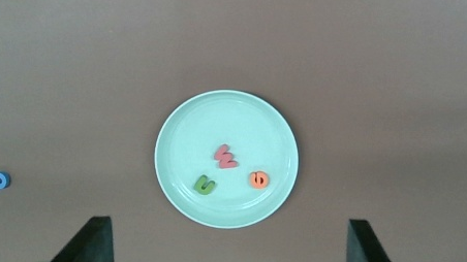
Which way must you shift to be aligned with the green plate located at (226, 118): left or right?
Answer: left
How far back from the lens is the green plate? I need it in cm.
Answer: 56.3
